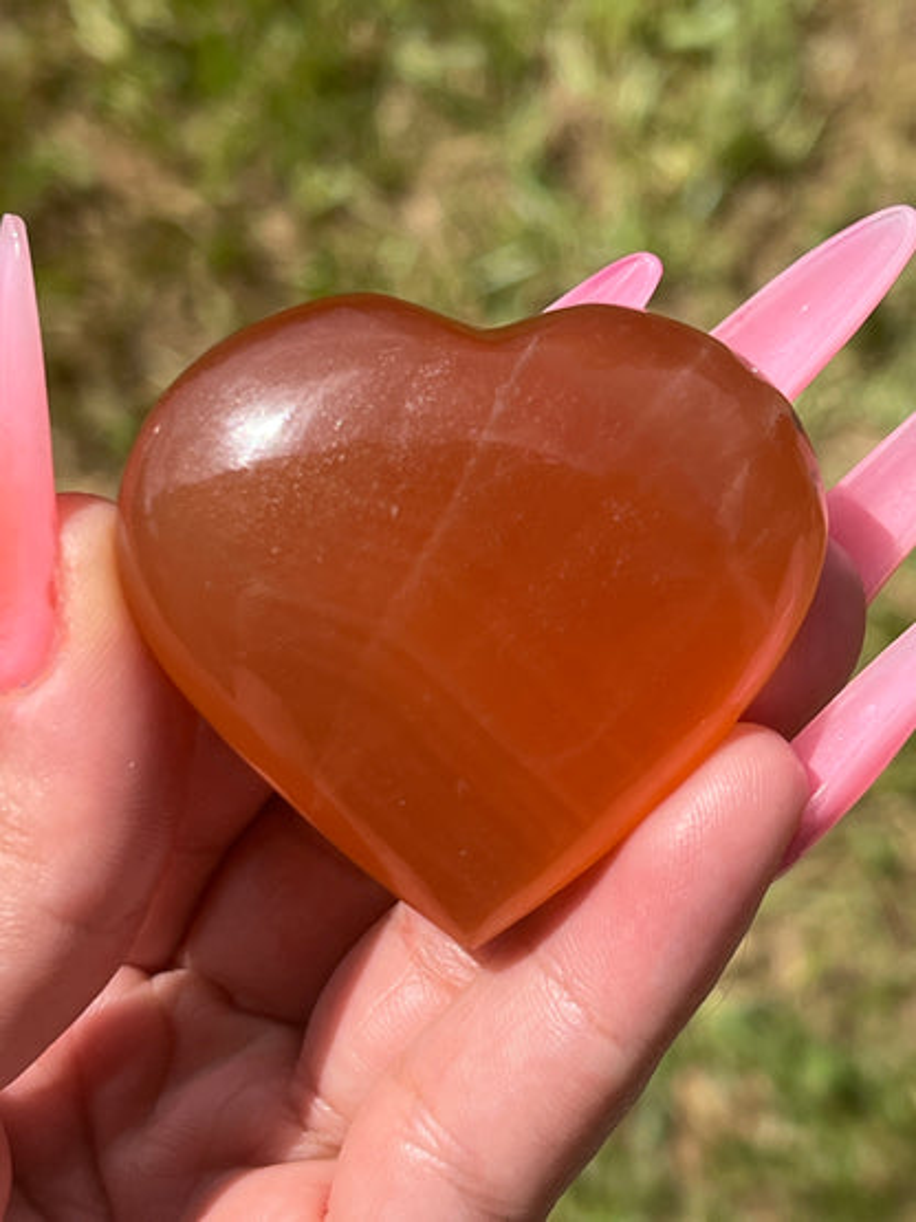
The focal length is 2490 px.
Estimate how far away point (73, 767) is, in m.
0.208
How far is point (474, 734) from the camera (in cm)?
21.2
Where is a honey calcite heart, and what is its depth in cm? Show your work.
Location: (470, 580)
Endpoints: (126, 560), (813, 586)
Apparent size = √((813 − 126)² + (586 − 560)²) = 687 px
Physical size ≈ 5.8 cm
Depth = focal length × physical size ÷ apparent size = 2490 × 5.8 ÷ 687 = 21.0 cm
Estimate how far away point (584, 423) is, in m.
0.209
